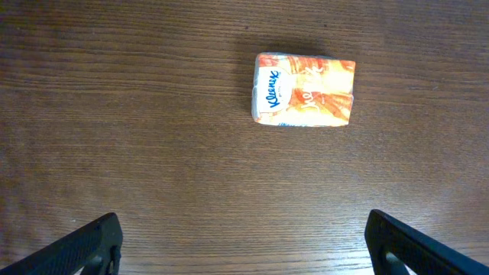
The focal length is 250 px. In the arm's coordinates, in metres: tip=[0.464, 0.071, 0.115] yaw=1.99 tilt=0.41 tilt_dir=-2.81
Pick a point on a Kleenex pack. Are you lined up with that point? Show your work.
Kleenex pack: pixel (305, 91)
Going straight down, the gripper lands at: (238, 169)
Error right in the picture ≈ 0.049 m
Error up in the picture ≈ 0.066 m
Picture right, in the arm's axes = (cos(yaw), sin(yaw)) = (cos(1.99), sin(1.99)) = (-0.407, 0.913)
Picture up, in the arm's axes = (-sin(yaw), cos(yaw)) = (-0.913, -0.407)
Move = error right × picture right + error up × picture up = 0.049 × (-0.407, 0.913) + 0.066 × (-0.913, -0.407) = (-0.080, 0.018) m
Goal = tip + move = (0.464, 0.071) + (-0.080, 0.018) = (0.384, 0.089) m
Distance to move = √((-0.080)² + 0.018²) = 0.082 m
Lined up (within 0.02 m)? 0.082 ≥ 0.02, so no
